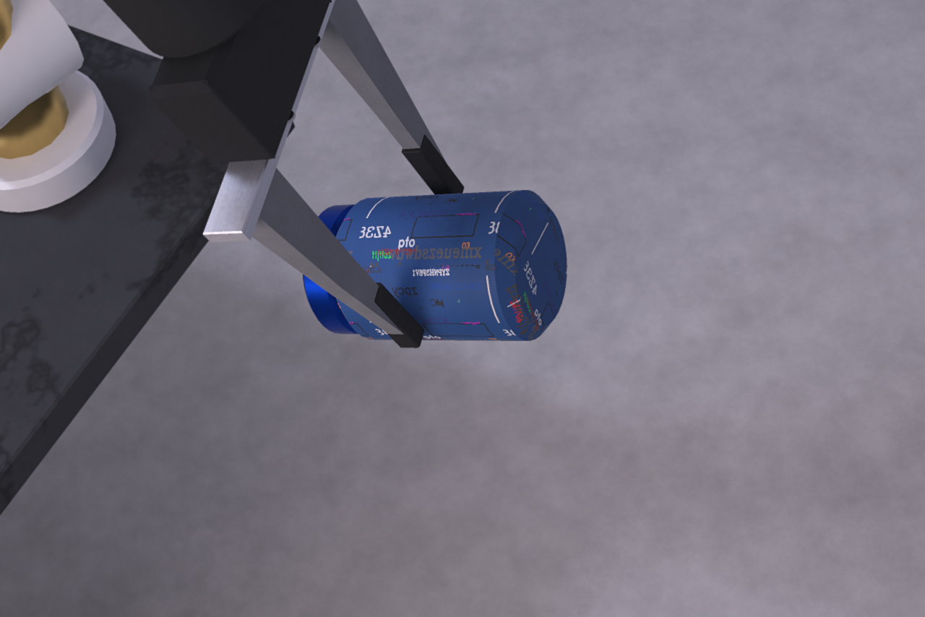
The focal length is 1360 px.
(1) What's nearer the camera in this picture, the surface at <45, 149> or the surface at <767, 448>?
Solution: the surface at <45, 149>
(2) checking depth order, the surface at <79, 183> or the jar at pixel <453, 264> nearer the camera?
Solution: the jar at pixel <453, 264>
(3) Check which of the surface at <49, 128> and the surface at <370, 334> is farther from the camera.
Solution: the surface at <49, 128>
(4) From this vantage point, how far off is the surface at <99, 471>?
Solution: 168.4 cm
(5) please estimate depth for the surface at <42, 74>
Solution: 94.3 cm
